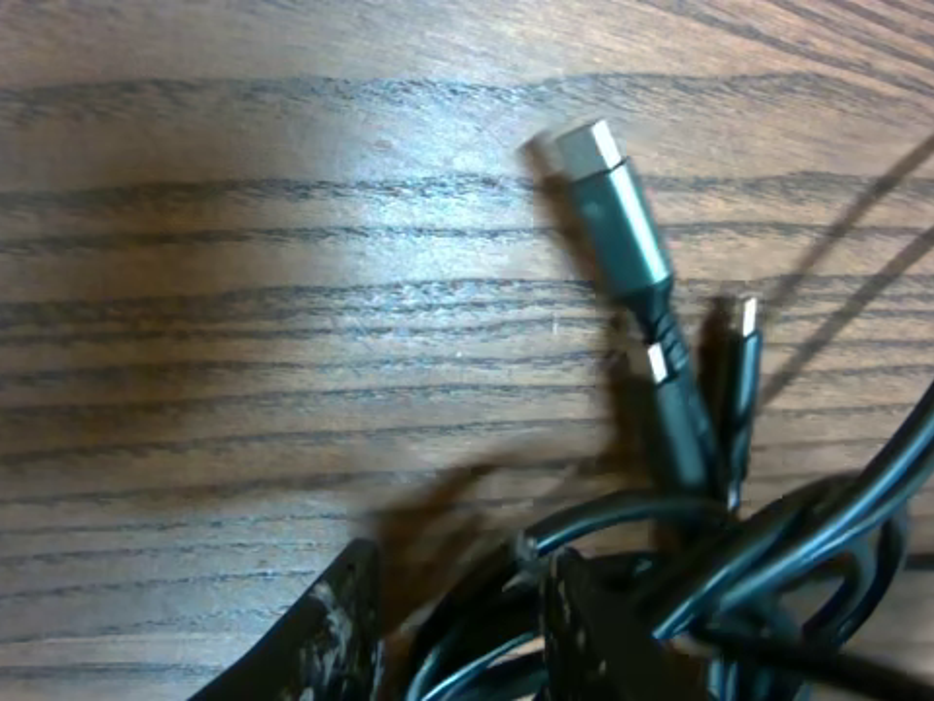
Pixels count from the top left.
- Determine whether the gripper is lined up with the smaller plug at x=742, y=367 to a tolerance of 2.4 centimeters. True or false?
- False.
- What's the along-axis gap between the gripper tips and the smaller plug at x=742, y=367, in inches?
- Roughly 1.7 inches.
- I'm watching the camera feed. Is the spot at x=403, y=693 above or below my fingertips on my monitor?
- Below.
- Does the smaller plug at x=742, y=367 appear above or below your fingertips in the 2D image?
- Above.
